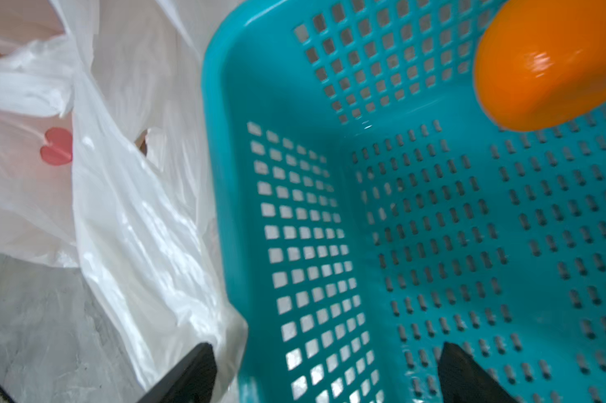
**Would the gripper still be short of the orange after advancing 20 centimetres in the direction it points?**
no

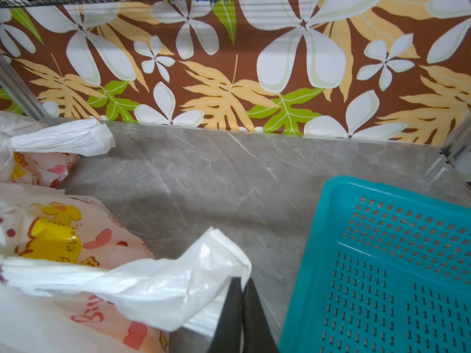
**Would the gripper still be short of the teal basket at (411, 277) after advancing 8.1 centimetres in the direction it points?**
yes

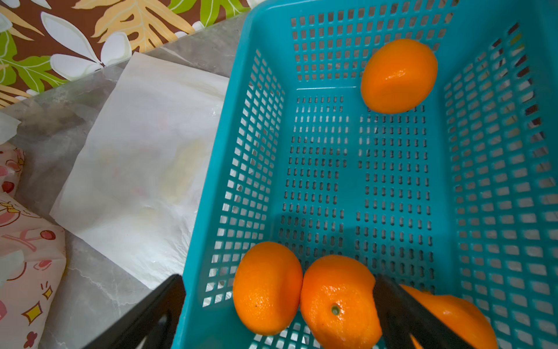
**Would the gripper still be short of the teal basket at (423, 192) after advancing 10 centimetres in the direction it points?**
yes

